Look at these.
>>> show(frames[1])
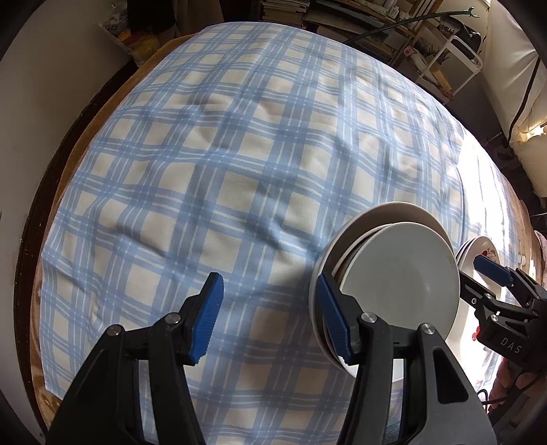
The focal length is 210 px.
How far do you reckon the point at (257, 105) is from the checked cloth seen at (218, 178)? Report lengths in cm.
9.7 centimeters.
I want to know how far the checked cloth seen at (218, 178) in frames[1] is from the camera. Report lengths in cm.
17.1 centimeters.
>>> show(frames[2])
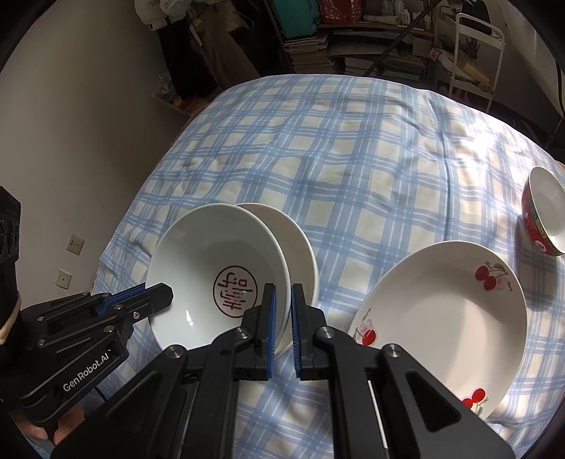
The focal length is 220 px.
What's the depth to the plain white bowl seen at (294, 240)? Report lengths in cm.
15.9 centimeters.
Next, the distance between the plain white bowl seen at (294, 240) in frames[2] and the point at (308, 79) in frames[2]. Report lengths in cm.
37.5 centimeters.
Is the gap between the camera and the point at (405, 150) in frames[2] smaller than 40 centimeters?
Yes.
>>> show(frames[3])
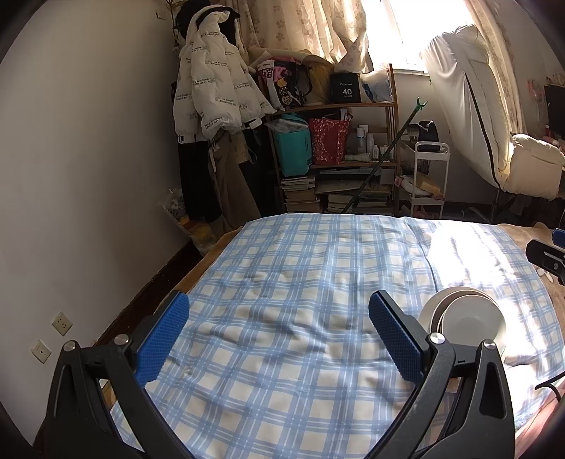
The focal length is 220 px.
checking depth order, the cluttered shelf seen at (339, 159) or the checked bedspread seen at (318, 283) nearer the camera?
The checked bedspread.
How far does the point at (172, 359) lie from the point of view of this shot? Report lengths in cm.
30.1 centimeters.
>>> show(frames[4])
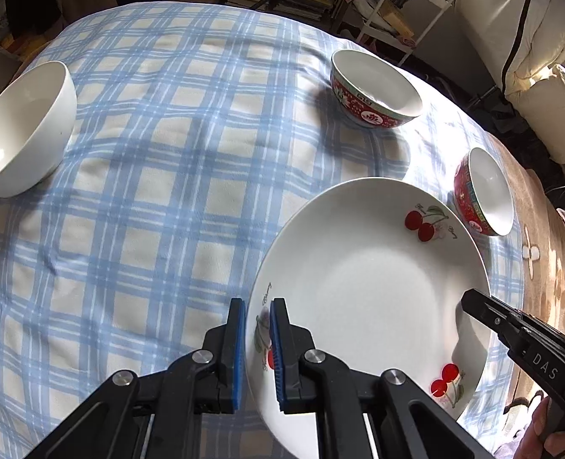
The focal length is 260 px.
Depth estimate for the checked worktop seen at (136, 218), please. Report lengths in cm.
17.5 centimeters.
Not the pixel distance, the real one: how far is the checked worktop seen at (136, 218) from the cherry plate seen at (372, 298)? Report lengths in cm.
17.6 centimeters.
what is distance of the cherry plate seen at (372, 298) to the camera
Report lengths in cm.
15.2 centimeters.
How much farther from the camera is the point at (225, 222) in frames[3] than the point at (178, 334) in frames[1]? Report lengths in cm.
116.2 centimeters.
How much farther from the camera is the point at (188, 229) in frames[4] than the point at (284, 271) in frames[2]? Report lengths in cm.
7.5 centimeters.
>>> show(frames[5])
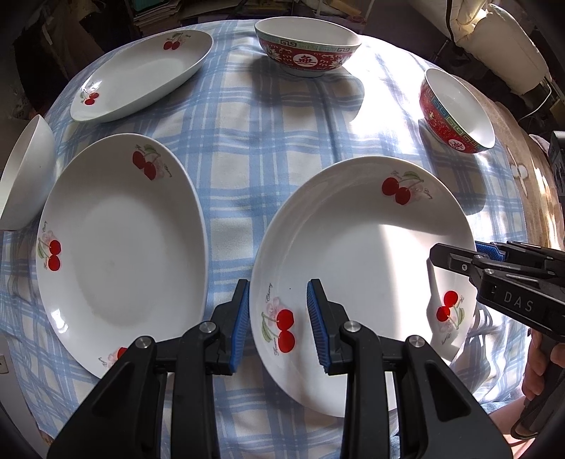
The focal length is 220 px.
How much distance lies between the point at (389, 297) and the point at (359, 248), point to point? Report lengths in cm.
4.5 centimeters.
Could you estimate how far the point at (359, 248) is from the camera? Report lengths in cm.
14.5 centimeters.
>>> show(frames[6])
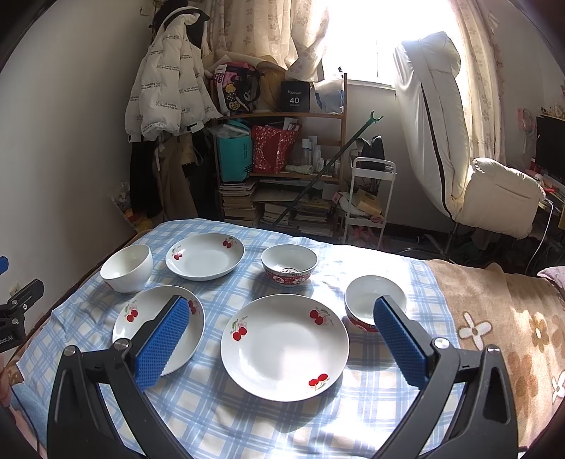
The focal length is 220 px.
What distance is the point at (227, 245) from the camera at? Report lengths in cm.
53.7 centimeters.
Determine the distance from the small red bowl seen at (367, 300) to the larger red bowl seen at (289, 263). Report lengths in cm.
18.7 centimeters.
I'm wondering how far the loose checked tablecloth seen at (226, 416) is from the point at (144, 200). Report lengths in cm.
117.0 centimeters.
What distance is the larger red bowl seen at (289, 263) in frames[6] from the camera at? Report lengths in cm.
47.3 centimeters.
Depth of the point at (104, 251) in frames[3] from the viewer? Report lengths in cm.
79.6 centimeters.
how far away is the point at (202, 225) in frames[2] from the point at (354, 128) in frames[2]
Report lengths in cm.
23.5 centimeters.
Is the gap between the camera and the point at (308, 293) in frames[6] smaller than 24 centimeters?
No.
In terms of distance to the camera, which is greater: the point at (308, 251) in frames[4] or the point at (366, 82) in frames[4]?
The point at (366, 82) in frames[4].
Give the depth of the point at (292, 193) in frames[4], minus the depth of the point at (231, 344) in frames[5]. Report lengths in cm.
13.7 centimeters.
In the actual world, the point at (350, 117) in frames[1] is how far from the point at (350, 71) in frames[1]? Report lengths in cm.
12.3 centimeters.
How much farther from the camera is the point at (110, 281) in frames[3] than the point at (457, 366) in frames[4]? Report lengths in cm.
67.5 centimeters.
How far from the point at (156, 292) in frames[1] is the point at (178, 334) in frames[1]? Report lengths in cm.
9.8 centimeters.
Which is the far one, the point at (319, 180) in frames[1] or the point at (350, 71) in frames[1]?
The point at (350, 71) in frames[1].
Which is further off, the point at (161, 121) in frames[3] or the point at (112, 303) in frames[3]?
The point at (161, 121) in frames[3].
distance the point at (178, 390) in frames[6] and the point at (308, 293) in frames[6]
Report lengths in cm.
28.7 centimeters.
